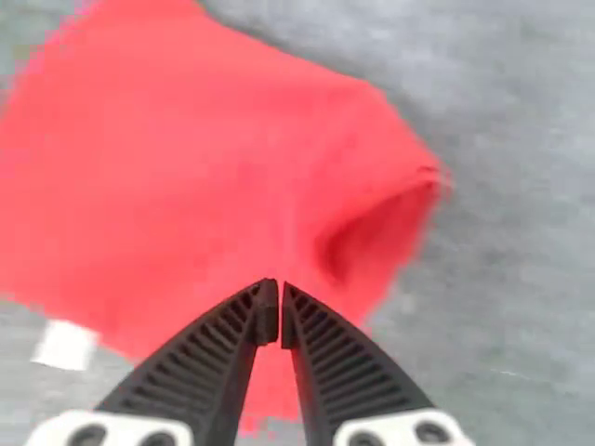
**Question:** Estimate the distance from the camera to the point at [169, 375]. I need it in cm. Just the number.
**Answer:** 9.0

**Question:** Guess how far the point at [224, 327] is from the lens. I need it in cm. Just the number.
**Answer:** 10.8

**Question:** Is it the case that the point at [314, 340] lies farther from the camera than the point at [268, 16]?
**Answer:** No

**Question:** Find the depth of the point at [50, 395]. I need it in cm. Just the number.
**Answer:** 20.1

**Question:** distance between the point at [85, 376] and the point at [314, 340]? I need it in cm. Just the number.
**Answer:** 15.0

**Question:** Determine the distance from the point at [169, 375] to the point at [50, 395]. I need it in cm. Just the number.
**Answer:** 15.4

